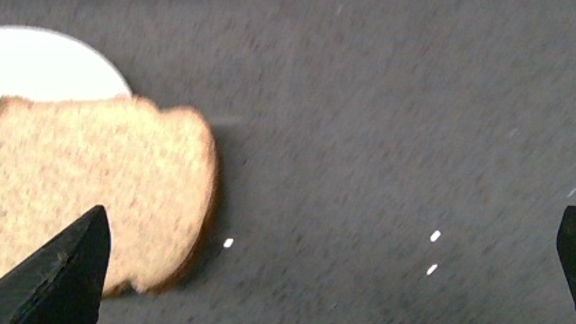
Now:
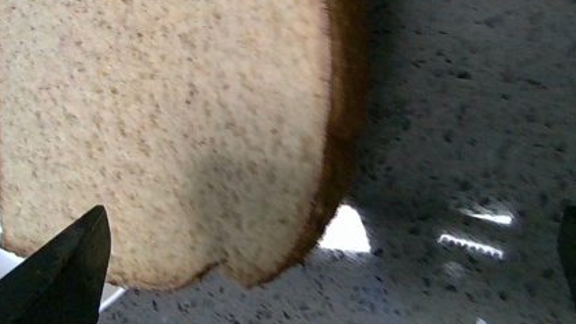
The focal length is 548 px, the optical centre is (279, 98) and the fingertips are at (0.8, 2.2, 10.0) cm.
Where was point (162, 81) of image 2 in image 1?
[115, 195]
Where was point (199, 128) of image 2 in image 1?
[134, 217]
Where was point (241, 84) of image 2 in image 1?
[163, 201]
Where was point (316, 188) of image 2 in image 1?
[192, 245]
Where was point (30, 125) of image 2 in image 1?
out of view
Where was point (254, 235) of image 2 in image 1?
[154, 266]
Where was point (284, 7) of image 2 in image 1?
[193, 173]
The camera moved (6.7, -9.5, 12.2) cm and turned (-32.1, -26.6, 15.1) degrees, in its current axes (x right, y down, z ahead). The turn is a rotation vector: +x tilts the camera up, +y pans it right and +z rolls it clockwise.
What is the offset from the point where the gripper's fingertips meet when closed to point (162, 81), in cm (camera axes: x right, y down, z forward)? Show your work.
In image 1: (115, 195)
Lens distortion: small
Corrected for the turn = (115, 195) rotated by (32.1, 26.6, -15.1) degrees = (366, -119)
Parallax in x = 366 - 162 = 204 px
Pixels from centre = 366 - 279 = 87 px
Depth = (focal length * move right - pixels from centre * move ahead) / parallax = (548 * 6.7 - 87 * 12.2) / 204 = (3671.6 - 1061.4) / 204 = 2610.2 / 204 = 12.8 cm
Right of the camera = (x - centre x) * depth / focal length = (162 - 279) * 12.8 / 548 = -2.7 cm
Down from the camera = (y - centre y) * depth / focal length = (81 - 98) * 12.8 / 548 = -0.4 cm
From the fingertips = (right, down, depth) - fingertips = (-2.7, -0.4, 12.8) - (0.8, 2.2, 10.0) = (-3.5, -2.6, 2.8) cm
If I closed now, would that point be between the fingertips? no
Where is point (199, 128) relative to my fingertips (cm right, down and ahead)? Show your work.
In image 1: (134, 217)
Lens distortion: small
Corrected for the turn = (134, 217) rotated by (32.1, 26.6, -15.1) degrees = (391, -102)
Parallax in y = -102 - 128 = -230 px
Pixels from centre = -102 - 98 = -200 px
Depth = (focal length * move down - pixels from centre * move ahead) / parallax = (548 * (-9.5) - (-200) * 12.2) / (-230) = (-5206 - (-2440)) / (-230) = -2766 / (-230) = 12.0 cm
Right of the camera = (x - centre x) * depth / focal length = (199 - 279) * 12.0 / 548 = -1.8 cm
Down from the camera = (y - centre y) * depth / focal length = (128 - 98) * 12.0 / 548 = 0.7 cm
From the fingertips = (right, down, depth) - fingertips = (-1.8, 0.7, 12.0) - (0.8, 2.2, 10.0) = (-2.6, -1.5, 2.0) cm
If I closed now, would that point be between the fingertips? no
